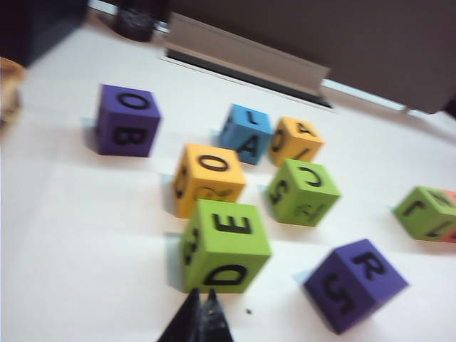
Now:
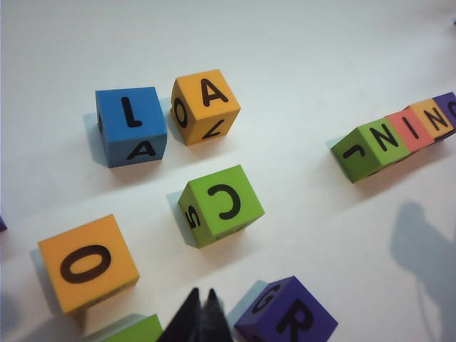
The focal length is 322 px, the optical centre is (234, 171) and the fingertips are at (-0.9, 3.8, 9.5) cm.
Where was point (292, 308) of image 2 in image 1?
[366, 255]
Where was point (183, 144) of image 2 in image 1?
[272, 165]
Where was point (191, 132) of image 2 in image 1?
[283, 152]
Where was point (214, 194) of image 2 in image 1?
[302, 170]
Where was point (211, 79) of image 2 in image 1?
[303, 124]
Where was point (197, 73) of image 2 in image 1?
[295, 119]
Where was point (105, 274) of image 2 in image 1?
[224, 173]
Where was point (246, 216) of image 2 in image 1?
[326, 190]
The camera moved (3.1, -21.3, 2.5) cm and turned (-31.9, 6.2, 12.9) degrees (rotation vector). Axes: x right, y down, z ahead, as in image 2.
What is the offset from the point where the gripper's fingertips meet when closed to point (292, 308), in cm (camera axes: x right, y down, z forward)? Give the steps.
In image 1: (366, 255)
Lens distortion: small
With the camera's turn undone = (366, 255) rotated by (31.9, -6.2, -12.9) degrees = (325, 44)
Shift in y = 44 − 308 = -264 px
Pixels from centre = 44 − 171 = -127 px
Depth = (focal length × move down − pixels from centre × move ahead) / shift = (322 × (-21.3) − (-127) × 2.5) / (-264) = (-6858.6 − (-317.5)) / (-264) = -6541.1 / (-264) = 24.8 cm
Right of the camera ≈ 4.5 cm
Down from the camera ≈ 10.4 cm
Offset = (right, down, depth) − fingertips = (4.5, 10.4, 24.8) − (-0.9, 3.8, 9.5) = (5.4, 6.6, 15.3) cm
Would the fingertips close on that exact spot? no
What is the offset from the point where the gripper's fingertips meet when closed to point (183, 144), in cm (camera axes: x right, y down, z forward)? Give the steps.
In image 1: (272, 165)
Lens distortion: small
With the camera's turn undone = (272, 165) rotated by (31.9, -6.2, -12.9) degrees = (214, -42)
Shift in y = -42 − 144 = -186 px
Pixels from centre = -42 − 171 = -213 px
Depth = (focal length × move down − pixels from centre × move ahead) / shift = (322 × (-21.3) − (-213) × 2.5) / (-186) = (-6858.6 − (-532.5)) / (-186) = -6326.1 / (-186) = 34.0 cm
Right of the camera = (x − centre x) × depth / focal length = (183 − 234) × 34.0 / 322 = -5.4 cm
Down from the camera = (y − centre y) × depth / focal length = (144 − 171) × 34.0 / 322 = -2.9 cm
Offset = (right, down, depth) − fingertips = (-5.4, -2.9, 34.0) − (-0.9, 3.8, 9.5) = (-4.5, -6.7, 24.5) cm
Would the fingertips close on that exact spot? no
